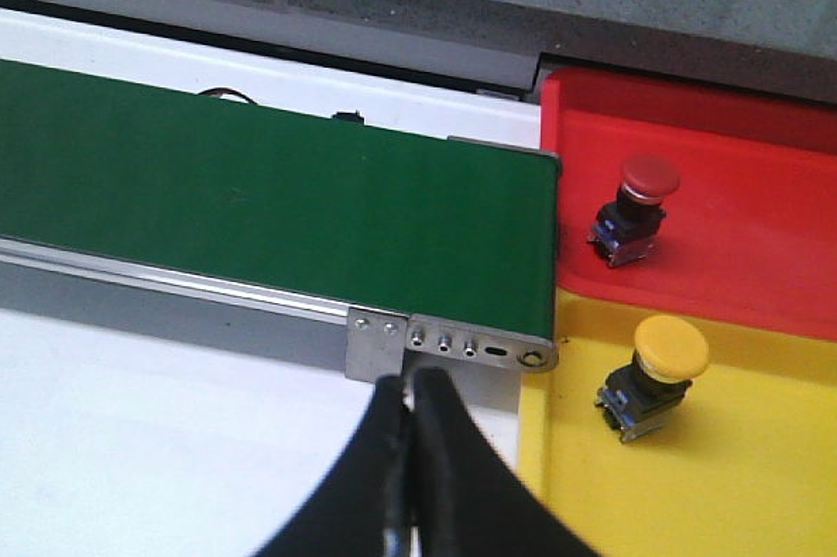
Which one is the hand closer to, the yellow tray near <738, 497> or the yellow button near <672, 349>? Reply in plain English. -> The yellow button is the nearer one.
From fingertips to the red button near <647, 175>, what's the distance? Reply in plain English. -> My estimate: 368 mm.
